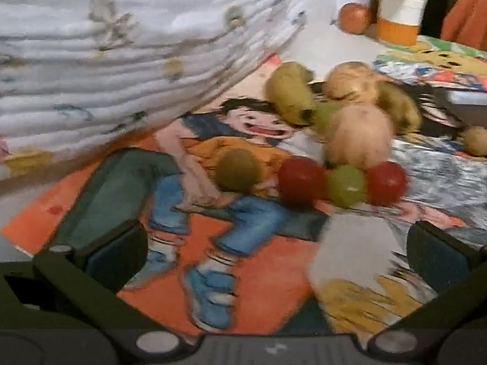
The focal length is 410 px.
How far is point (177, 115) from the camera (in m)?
0.29
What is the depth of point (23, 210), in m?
0.18
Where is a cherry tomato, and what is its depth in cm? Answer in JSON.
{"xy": [387, 180], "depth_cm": 24.9}
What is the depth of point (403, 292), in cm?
17.3
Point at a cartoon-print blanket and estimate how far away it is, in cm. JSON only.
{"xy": [232, 263], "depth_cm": 19.0}
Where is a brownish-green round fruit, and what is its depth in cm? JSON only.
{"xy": [238, 170], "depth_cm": 24.4}
